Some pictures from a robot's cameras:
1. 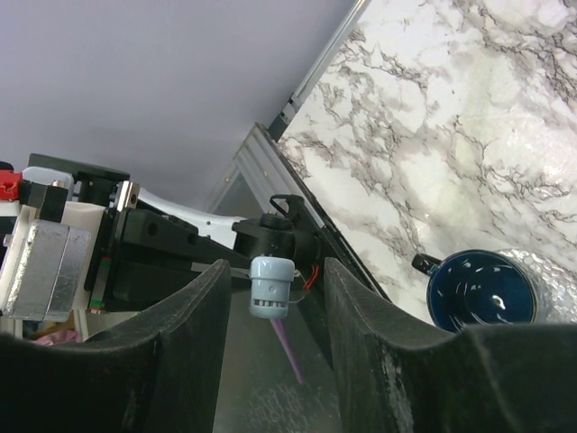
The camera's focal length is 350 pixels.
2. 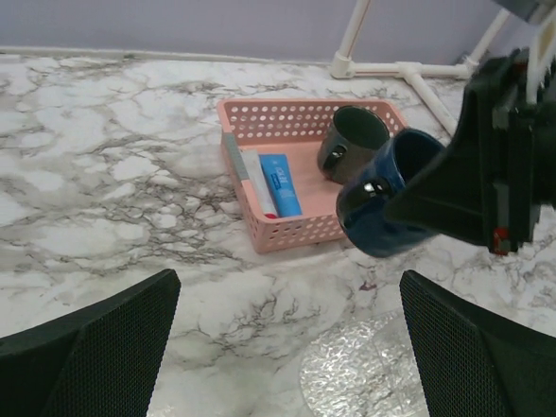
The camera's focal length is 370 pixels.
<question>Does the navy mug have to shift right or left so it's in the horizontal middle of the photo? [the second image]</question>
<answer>left</answer>
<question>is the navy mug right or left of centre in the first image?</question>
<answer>right</answer>
